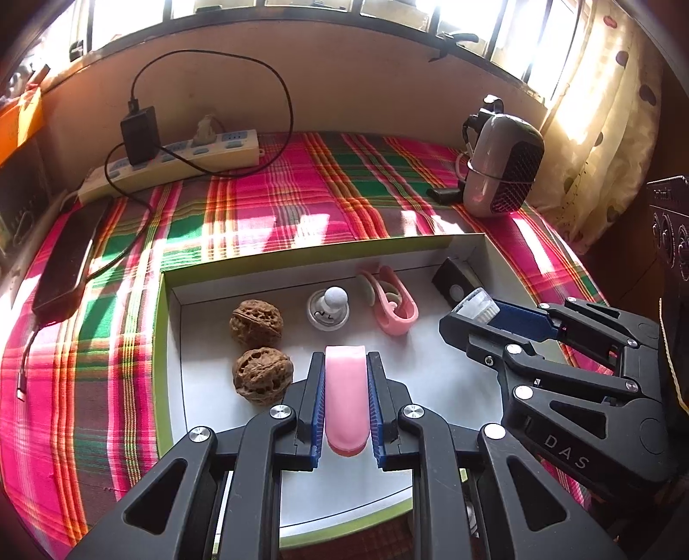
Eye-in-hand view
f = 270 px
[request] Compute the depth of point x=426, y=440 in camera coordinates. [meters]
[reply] 0.064 metres
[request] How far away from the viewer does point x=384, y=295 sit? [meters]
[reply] 0.162 metres
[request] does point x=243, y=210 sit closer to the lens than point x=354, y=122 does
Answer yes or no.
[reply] Yes
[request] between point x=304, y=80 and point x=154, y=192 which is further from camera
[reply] Point x=304, y=80
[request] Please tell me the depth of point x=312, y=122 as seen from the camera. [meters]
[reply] 0.365 metres
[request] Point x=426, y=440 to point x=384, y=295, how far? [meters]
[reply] 0.106 metres
